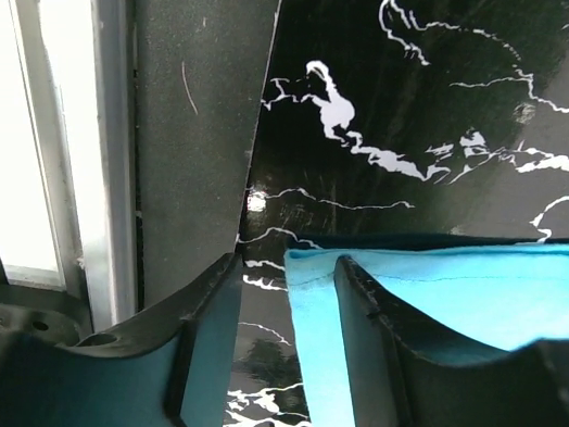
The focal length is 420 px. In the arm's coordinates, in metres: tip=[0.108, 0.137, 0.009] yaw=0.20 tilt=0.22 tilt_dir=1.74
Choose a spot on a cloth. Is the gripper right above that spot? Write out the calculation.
Cloth: at (507, 297)
Where the gripper would land: (288, 264)
Error right in the picture: about 0.084 m
Error up in the picture: about -0.015 m
Picture right, in the arm's axes = (cos(yaw), sin(yaw)) = (cos(0.20), sin(0.20)) = (0.980, 0.199)
Picture up, in the arm's axes = (-sin(yaw), cos(yaw)) = (-0.199, 0.980)
Move = error right * picture right + error up * picture up = 0.084 * (0.980, 0.199) + (-0.015) * (-0.199, 0.980) = (0.085, 0.002) m
Target = tip + move = (0.108, 0.137) + (0.085, 0.002) = (0.193, 0.139) m
Distance to move = sqrt(0.085^2 + 0.002^2) = 0.085 m
Lined up (within 0.02 m)? 0.085 >= 0.02, so no
